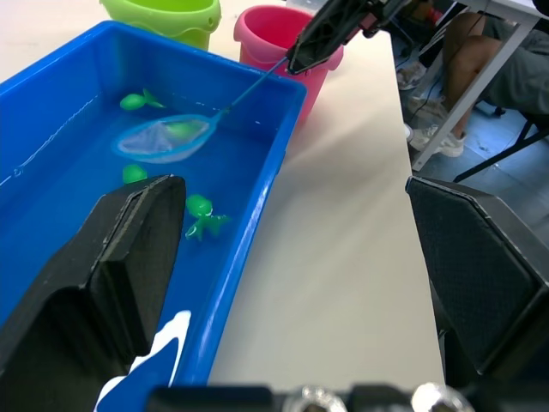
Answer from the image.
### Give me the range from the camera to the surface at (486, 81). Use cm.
104.6 centimetres

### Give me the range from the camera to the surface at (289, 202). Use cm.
30.3 centimetres

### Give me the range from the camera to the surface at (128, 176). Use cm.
25.7 centimetres

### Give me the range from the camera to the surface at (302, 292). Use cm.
25.0 centimetres

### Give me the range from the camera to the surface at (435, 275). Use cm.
8.5 centimetres

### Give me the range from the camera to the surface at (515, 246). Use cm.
6.0 centimetres

